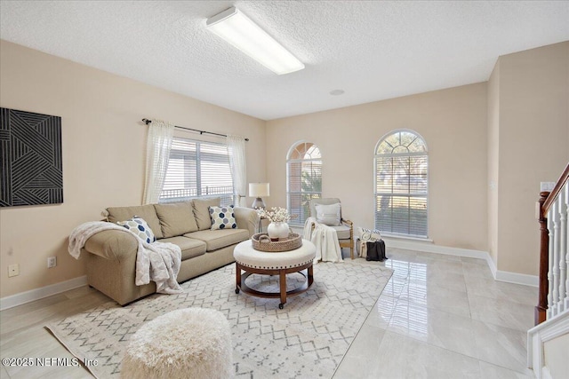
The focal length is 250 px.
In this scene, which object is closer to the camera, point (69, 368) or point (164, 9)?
point (69, 368)

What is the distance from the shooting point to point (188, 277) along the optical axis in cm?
320

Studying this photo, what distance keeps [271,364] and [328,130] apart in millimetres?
4405

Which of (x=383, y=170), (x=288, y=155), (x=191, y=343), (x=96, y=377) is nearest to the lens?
(x=191, y=343)

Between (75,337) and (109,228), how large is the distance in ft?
3.29

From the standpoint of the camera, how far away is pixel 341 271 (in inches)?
138

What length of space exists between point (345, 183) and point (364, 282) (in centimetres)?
237

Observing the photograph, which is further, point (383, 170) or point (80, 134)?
point (383, 170)

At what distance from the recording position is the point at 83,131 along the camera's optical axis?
3.13m

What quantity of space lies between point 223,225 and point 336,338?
8.49ft

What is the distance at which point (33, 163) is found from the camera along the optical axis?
108 inches

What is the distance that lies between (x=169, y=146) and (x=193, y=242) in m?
1.65

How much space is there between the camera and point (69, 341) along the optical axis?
2047 millimetres

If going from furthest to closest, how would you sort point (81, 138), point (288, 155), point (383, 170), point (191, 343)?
point (288, 155)
point (383, 170)
point (81, 138)
point (191, 343)

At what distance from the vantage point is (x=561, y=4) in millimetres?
2121

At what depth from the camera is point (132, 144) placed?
3615 mm

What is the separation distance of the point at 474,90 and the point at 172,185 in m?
5.01

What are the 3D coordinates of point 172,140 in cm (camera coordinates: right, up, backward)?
(-182, 80, -412)

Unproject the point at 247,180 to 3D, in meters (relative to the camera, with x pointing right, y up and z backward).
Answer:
(-0.82, 0.20, -5.60)

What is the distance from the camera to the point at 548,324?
153cm

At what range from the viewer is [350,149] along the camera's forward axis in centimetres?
503

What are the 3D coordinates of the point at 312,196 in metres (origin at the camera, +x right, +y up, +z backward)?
(0.62, -0.16, -5.62)

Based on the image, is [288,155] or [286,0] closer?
[286,0]
